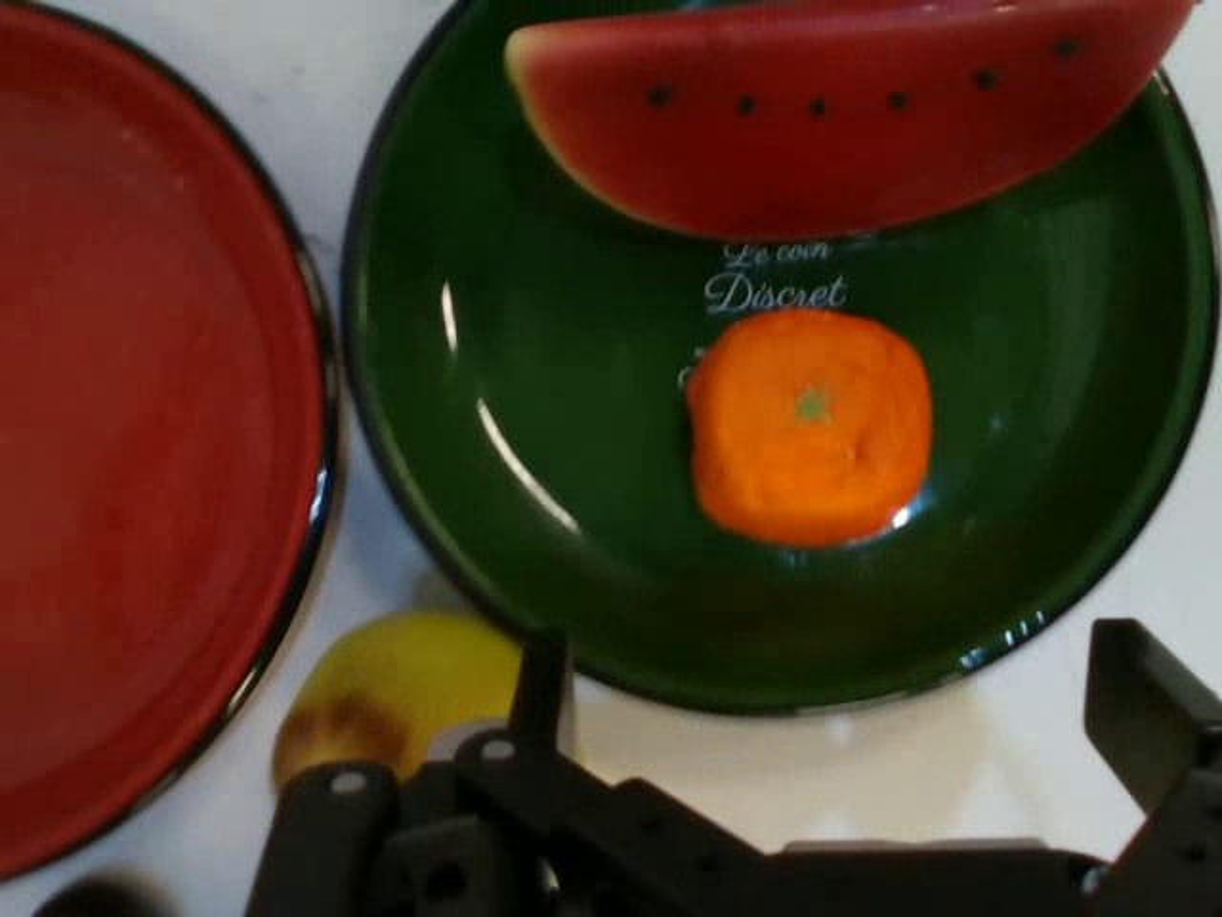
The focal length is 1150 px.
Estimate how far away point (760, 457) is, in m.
0.277
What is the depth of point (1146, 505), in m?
0.287
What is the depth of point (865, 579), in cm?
30.8
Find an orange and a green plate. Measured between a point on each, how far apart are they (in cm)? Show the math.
Orange: at (810, 426), depth ≈ 27.5 cm
Green plate: at (497, 346), depth ≈ 33.2 cm
Gap in the image plane ≈ 8.4 cm
Depth gap = 33.2 − 27.5 = 5.7 cm
Straight-line distance = √(gap in the image plane² + depth gap²) = √(8.4² + 5.7²) = 10.2 cm
